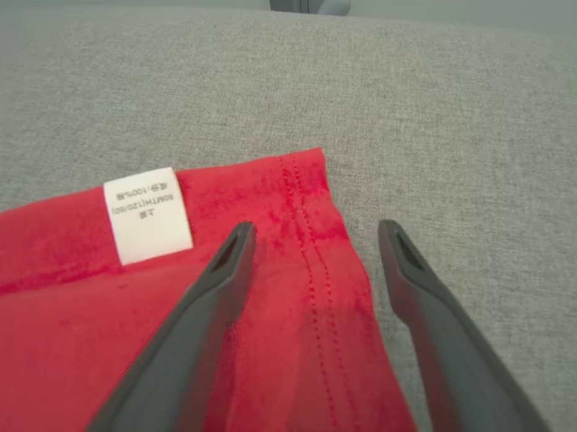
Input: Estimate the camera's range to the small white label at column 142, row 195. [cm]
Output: 12.9
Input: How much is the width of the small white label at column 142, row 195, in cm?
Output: 3.0
